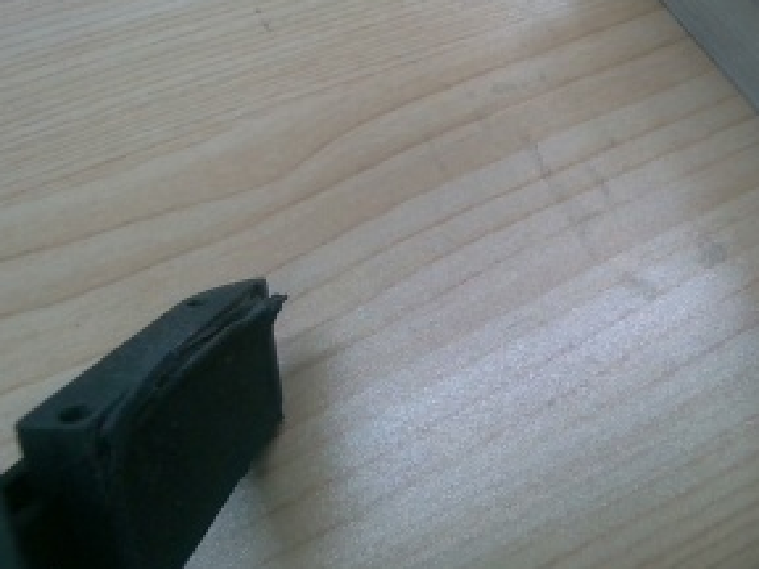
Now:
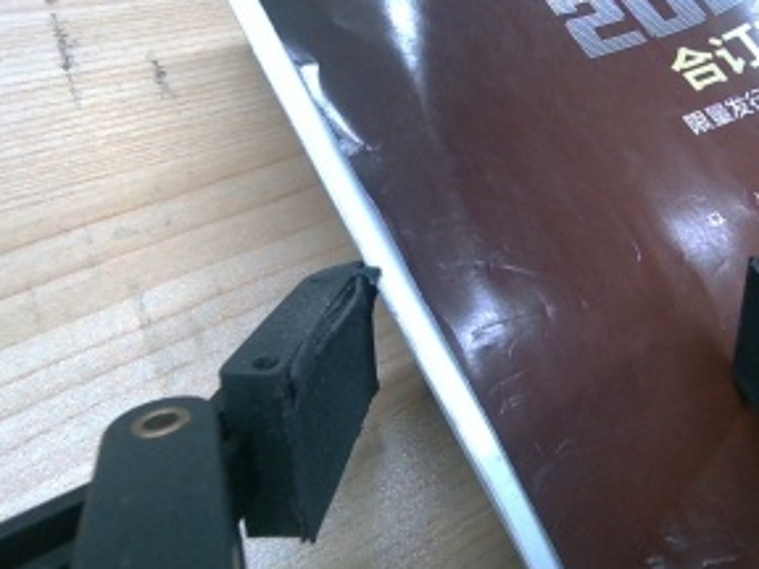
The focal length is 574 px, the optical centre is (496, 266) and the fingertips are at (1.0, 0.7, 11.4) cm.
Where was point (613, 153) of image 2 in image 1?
out of view
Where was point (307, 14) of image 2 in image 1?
out of view
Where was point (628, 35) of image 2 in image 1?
out of view
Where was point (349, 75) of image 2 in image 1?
out of view
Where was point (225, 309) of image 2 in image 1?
[623, 160]
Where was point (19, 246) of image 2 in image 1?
[408, 101]
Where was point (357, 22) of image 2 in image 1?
out of view
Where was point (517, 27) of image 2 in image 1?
out of view
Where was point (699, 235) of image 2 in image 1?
out of view
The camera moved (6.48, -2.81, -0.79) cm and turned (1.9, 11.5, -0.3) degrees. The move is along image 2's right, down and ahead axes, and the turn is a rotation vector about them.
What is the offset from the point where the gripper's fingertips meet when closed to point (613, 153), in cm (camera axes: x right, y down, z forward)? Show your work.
Match in image 1: out of view, so can't triangulate
Depth: about 12.0 cm
Right of the camera = (x - centre x) * depth / focal length = (613 - 496) * 12.0 / 574 = 2.4 cm
Down from the camera = (y - centre y) * depth / focal length = (153 - 266) * 12.0 / 574 = -2.4 cm
From the fingertips = (right, down, depth) - fingertips = (2.4, -2.4, 12.0) - (1.0, 0.7, 11.4) = (1.4, -3.1, 0.6) cm
Between the fingers? no
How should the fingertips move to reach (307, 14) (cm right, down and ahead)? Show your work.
Match in image 1: out of view, so can't triangulate
Depth: about 11.4 cm
Right of the camera = (x - centre x) * depth / focal length = (307 - 496) * 11.4 / 574 = -3.8 cm
Down from the camera = (y - centre y) * depth / focal length = (14 - 266) * 11.4 / 574 = -5.0 cm
From the fingertips = (right, down, depth) - fingertips = (-3.8, -5.0, 11.4) - (1.0, 0.7, 11.4) = (-4.8, -5.7, 0.0) cm
Between the fingers? no
